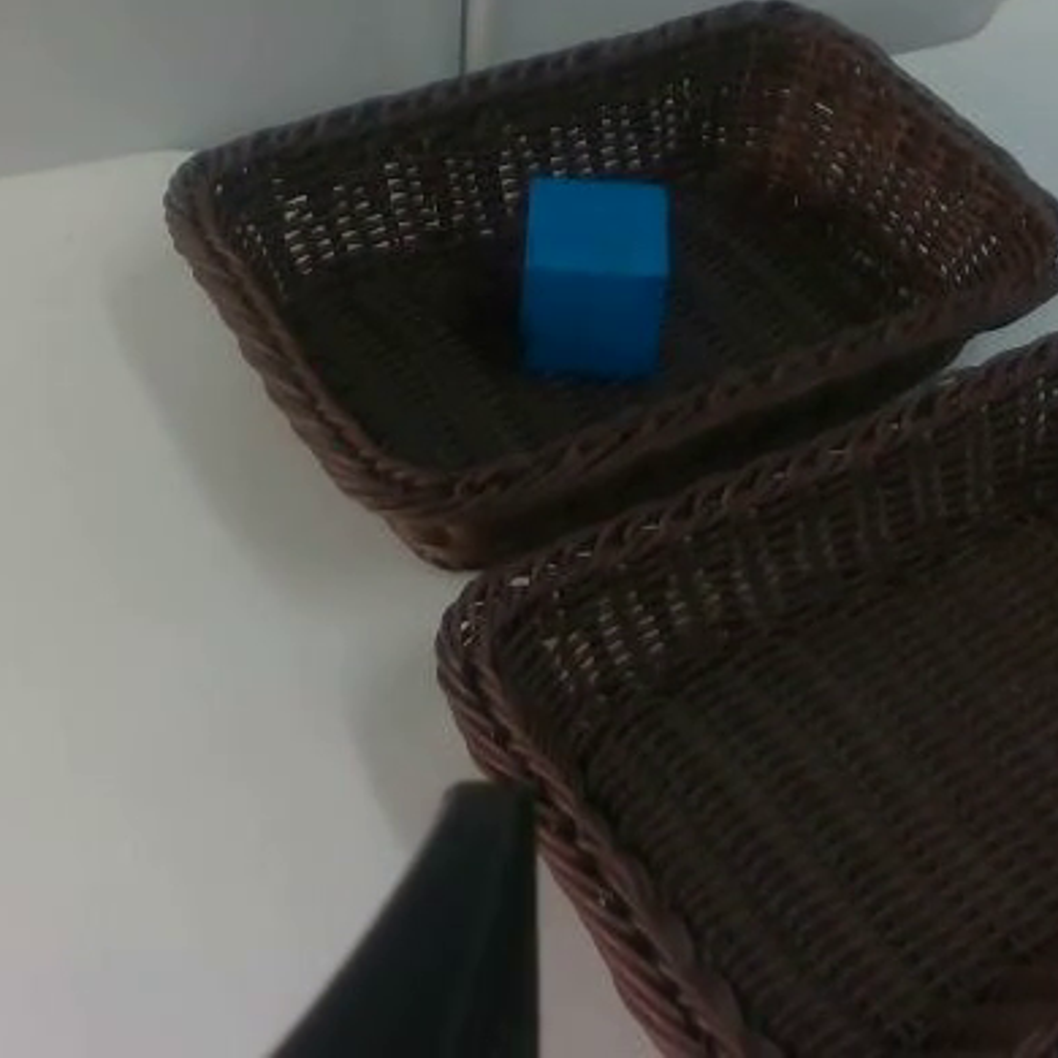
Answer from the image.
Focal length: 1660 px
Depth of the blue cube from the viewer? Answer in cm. around 57.0 cm
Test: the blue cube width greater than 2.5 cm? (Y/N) Y
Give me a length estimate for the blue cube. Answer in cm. around 6.8 cm
